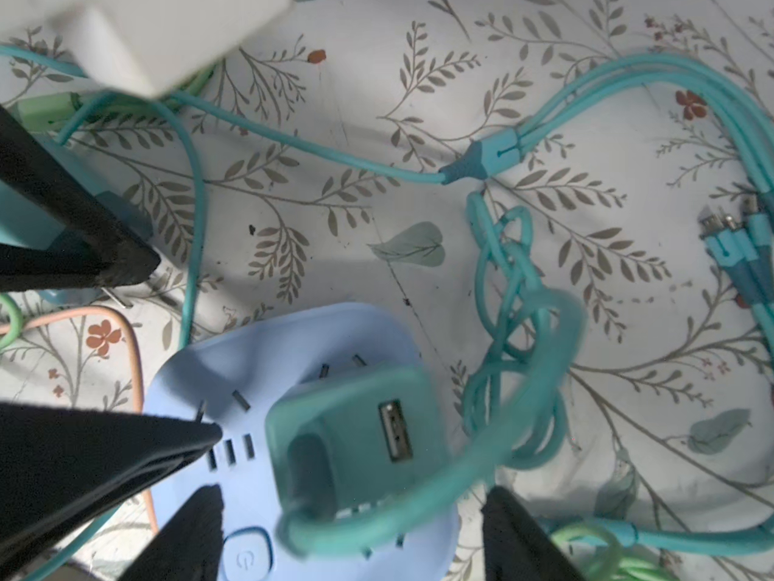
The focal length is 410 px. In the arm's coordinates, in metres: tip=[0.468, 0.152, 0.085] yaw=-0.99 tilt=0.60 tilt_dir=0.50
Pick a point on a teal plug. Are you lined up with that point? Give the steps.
Teal plug: pixel (357, 442)
Spot straight below the gripper: (350, 509)
Offset right in the picture ≈ 0.001 m
Offset up in the picture ≈ 0.014 m
Picture right, in the arm's axes = (cos(yaw), sin(yaw)) = (cos(-0.99), sin(-0.99)) = (0.549, -0.836)
Picture up, in the arm's axes = (-sin(yaw), cos(yaw)) = (0.836, 0.549)
Move = offset right × picture right + offset up × picture up = 0.001 × (0.549, -0.836) + 0.014 × (0.836, 0.549) = (0.012, 0.007) m
New position = tip + move = (0.468, 0.152) + (0.012, 0.007) = (0.480, 0.159) m
Length of the move = √(0.012² + 0.007²) = 0.014 m
Lined up (within 0.02 m)? 0.014 < 0.02, so yes
